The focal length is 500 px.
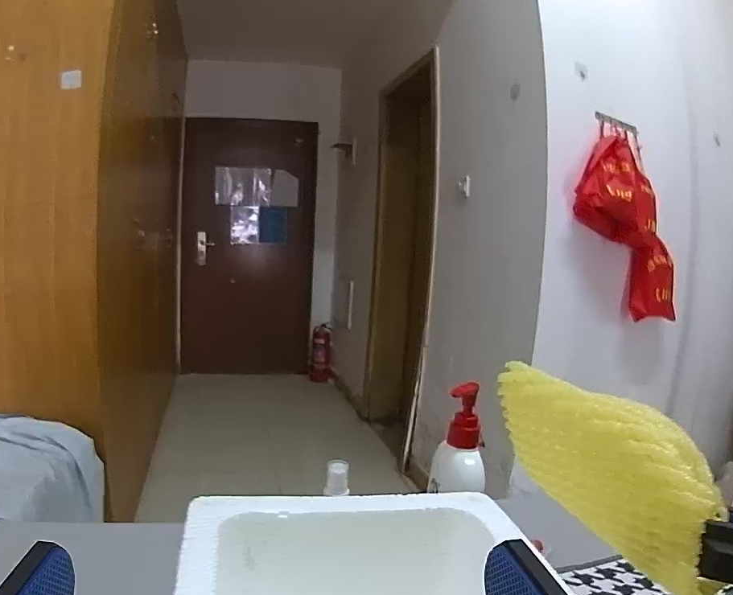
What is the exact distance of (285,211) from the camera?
3853 millimetres

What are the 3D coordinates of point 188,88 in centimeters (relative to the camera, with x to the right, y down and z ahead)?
(-131.1, -172.5, 353.5)

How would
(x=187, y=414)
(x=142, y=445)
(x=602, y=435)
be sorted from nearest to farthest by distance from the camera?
(x=602, y=435) → (x=142, y=445) → (x=187, y=414)

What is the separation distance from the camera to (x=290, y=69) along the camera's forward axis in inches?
147.77

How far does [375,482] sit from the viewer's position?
220.7cm

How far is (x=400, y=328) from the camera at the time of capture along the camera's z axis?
115.72 inches

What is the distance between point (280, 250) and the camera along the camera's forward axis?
3.868 meters

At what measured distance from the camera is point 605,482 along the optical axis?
14.0cm

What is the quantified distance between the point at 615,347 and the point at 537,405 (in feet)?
5.301

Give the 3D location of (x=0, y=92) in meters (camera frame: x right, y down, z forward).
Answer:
(-0.980, -0.657, 1.048)

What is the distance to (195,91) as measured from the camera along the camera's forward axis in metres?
3.559

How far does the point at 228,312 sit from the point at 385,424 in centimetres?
160.0

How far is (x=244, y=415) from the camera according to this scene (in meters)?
2.956

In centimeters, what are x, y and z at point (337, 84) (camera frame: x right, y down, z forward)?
(-17.2, -178.8, 386.1)

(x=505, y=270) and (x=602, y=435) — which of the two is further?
(x=505, y=270)

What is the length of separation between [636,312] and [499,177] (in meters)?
0.657

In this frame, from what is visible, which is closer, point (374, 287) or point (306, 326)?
point (374, 287)

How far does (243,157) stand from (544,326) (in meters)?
2.934

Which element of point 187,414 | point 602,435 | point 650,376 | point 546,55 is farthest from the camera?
point 187,414

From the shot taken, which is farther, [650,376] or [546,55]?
[650,376]

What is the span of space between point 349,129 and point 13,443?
3.176 metres

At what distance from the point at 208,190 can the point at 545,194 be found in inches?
112.98

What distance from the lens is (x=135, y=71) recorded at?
1.549 m
